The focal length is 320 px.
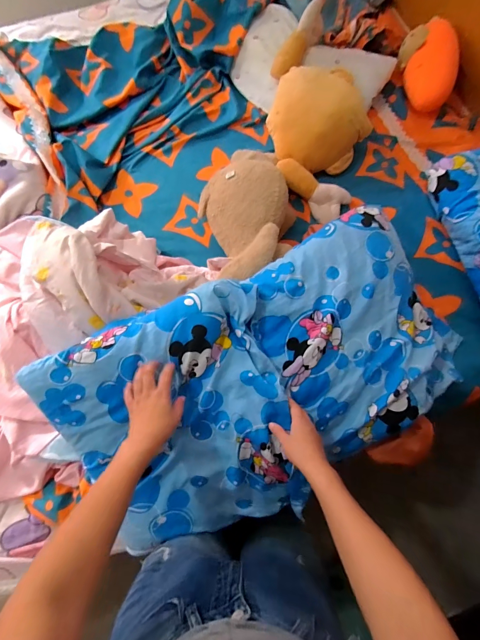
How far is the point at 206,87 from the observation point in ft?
3.634

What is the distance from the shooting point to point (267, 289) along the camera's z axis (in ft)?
2.197

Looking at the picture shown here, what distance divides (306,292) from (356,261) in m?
0.138

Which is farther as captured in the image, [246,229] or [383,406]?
[246,229]

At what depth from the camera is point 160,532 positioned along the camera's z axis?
0.617m

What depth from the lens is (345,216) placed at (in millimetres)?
765

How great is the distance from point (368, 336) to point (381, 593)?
0.451 metres

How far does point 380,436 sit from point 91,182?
1031 millimetres

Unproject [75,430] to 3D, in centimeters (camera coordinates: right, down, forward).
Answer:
(-30.1, 20.3, 58.1)

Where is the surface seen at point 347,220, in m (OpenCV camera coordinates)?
(0.253, -0.232, 0.742)

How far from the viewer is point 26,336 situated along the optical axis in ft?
2.242

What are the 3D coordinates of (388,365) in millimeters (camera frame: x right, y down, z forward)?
(316, 98, 677)

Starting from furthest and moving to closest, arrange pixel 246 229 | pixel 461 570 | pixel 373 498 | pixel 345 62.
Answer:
pixel 373 498 → pixel 461 570 → pixel 345 62 → pixel 246 229

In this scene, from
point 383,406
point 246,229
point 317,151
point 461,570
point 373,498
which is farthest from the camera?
point 373,498

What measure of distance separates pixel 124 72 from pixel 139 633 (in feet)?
4.899

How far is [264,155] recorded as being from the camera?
970 mm

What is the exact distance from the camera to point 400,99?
106.1cm

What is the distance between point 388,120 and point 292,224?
520 mm

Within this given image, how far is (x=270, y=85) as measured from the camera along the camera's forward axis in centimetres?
105.4

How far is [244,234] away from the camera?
81.5cm

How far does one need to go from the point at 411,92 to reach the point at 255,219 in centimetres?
72.0

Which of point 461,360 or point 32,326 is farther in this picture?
point 461,360

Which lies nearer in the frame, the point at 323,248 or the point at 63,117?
the point at 323,248
